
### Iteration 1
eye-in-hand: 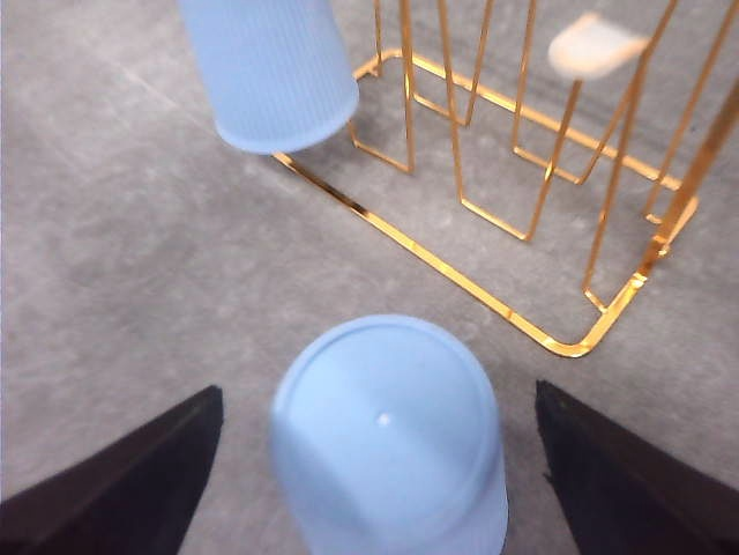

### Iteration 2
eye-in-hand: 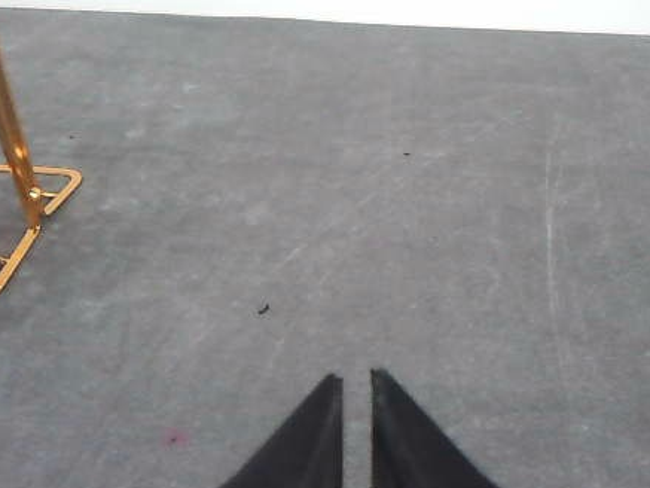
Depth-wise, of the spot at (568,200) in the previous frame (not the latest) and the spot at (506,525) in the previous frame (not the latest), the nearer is the spot at (506,525) in the previous frame (not the latest).
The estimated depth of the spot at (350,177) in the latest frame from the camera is 0.411 m.
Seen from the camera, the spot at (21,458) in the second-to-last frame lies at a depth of 0.240 m.
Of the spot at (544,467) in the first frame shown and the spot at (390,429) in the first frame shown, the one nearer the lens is the spot at (390,429) in the first frame shown.
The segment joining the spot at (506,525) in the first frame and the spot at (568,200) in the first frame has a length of 0.172 m.
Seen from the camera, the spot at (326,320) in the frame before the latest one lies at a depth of 0.263 m.
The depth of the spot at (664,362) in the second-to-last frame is 0.235 m.
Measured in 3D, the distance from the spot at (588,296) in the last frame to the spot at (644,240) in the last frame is 0.067 m.
